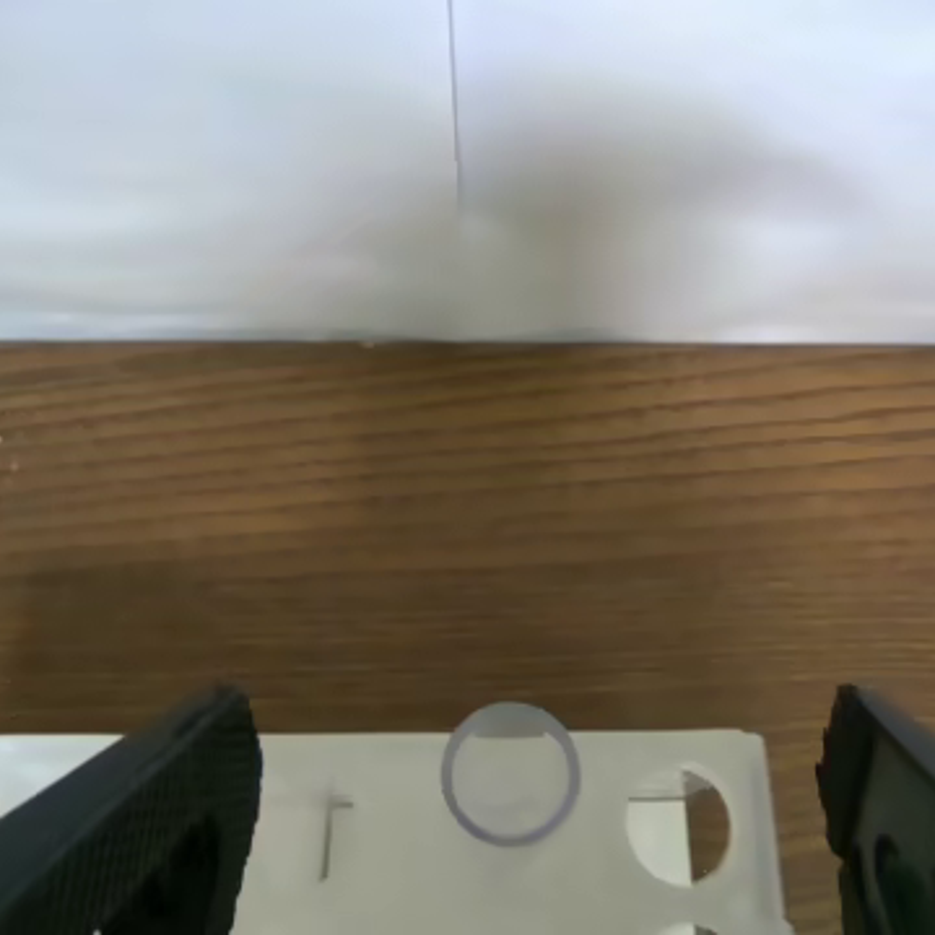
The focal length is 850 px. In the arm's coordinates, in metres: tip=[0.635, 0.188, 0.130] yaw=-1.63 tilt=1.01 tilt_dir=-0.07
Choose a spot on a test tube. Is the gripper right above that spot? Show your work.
Test tube: pixel (510, 775)
Spot straight below the gripper: (531, 803)
Error right in the picture ~ -0.004 m
Error up in the picture ~ 0.005 m
Picture right, in the arm's axes = (cos(yaw), sin(yaw)) = (cos(-1.63), sin(-1.63)) = (-0.059, -0.998)
Picture up, in the arm's axes = (-sin(yaw), cos(yaw)) = (0.998, -0.059)
Move = error right * picture right + error up * picture up = -0.004 * (-0.059, -0.998) + 0.005 * (0.998, -0.059) = (0.005, 0.004) m
Target = tip + move = (0.635, 0.188) + (0.005, 0.004) = (0.640, 0.192) m
Distance to move = sqrt(0.005**2 + 0.004**2) = 0.006 m
Lined up (within 0.02 m)? 0.006 < 0.02, so yes
